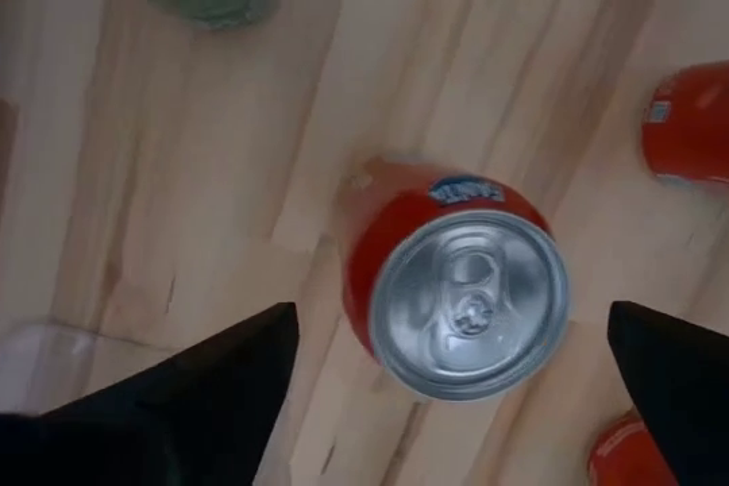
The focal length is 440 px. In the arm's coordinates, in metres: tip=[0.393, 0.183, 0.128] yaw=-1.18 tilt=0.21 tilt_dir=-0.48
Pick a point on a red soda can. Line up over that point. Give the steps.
Red soda can: at (455, 281)
Going straight down, the gripper lands at: (447, 319)
Offset right in the picture ≈ 0.002 m
Offset up in the picture ≈ 0.010 m
Picture right, in the arm's axes = (cos(yaw), sin(yaw)) = (cos(-1.18), sin(-1.18)) = (0.381, -0.925)
Picture up, in the arm's axes = (-sin(yaw), cos(yaw)) = (0.925, 0.381)
Move = offset right × picture right + offset up × picture up = 0.002 × (0.381, -0.925) + 0.010 × (0.925, 0.381) = (0.010, 0.002) m
New position = tip + move = (0.393, 0.183) + (0.010, 0.002) = (0.403, 0.185) m
Length of the move = √(0.010² + 0.002²) = 0.010 m
Already lined up (within 0.02 m)? 0.010 < 0.02, so yes
